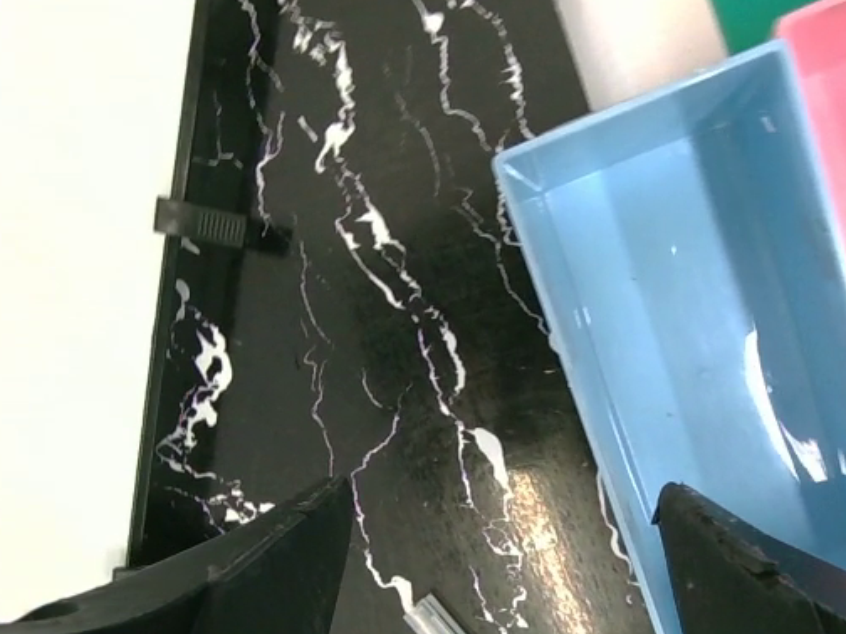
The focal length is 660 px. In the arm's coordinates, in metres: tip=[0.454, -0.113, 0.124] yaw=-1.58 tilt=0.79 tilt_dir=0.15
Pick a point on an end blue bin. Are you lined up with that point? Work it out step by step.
End blue bin: pixel (673, 220)
Spot straight below the gripper: (552, 431)
Offset right in the image ≈ 0.042 m
Offset up in the image ≈ 0.077 m
Image right, in the arm's axes = (cos(yaw), sin(yaw)) = (cos(-1.58), sin(-1.58)) = (-0.009, -1.000)
Image up, in the arm's axes = (-sin(yaw), cos(yaw)) = (1.000, -0.009)
Move = offset right * image right + offset up * image up = 0.042 * (-0.009, -1.000) + 0.077 * (1.000, -0.009) = (0.077, -0.043) m
New position = tip + move = (0.454, -0.113) + (0.077, -0.043) = (0.531, -0.156) m
Length of the move = sqrt(0.077^2 + (-0.043)^2) = 0.088 m
Lined up (within 0.02 m)? 0.088 >= 0.02, so no
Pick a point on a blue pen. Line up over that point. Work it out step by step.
Blue pen: pixel (432, 623)
Spot straight below the gripper: (552, 431)
Offset right in the image ≈ -0.048 m
Offset up in the image ≈ -0.080 m
Image right, in the arm's axes = (cos(yaw), sin(yaw)) = (cos(-1.58), sin(-1.58)) = (-0.009, -1.000)
Image up, in the arm's axes = (-sin(yaw), cos(yaw)) = (1.000, -0.009)
Move = offset right * image right + offset up * image up = -0.048 * (-0.009, -1.000) + (-0.080) * (1.000, -0.009) = (-0.080, 0.049) m
New position = tip + move = (0.454, -0.113) + (-0.080, 0.049) = (0.374, -0.064) m
Length of the move = sqrt((-0.080)^2 + 0.049^2) = 0.094 m
Already lined up (within 0.02 m)? 0.094 >= 0.02, so no
